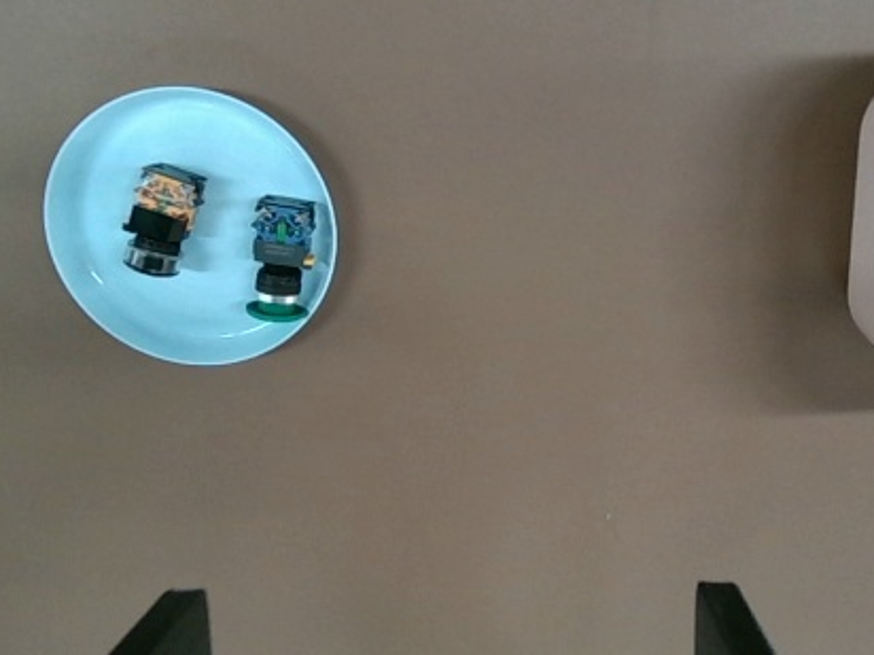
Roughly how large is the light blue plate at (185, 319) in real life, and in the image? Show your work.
Actual size ≈ 18.4 cm
Edge pixels: (45, 225), (336, 225)
Apparent size = 336 - 45 = 291 px
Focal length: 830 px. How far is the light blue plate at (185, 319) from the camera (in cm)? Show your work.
Distance = focal length × actual size / apparent size = 830 × 18.4 / 291 = 52.5 cm
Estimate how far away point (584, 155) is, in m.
0.54
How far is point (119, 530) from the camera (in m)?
0.61
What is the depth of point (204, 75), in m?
0.51
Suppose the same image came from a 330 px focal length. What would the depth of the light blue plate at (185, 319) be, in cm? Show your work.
Distance = focal length × actual size / apparent size = 330 × 18.4 / 291 = 20.9 cm
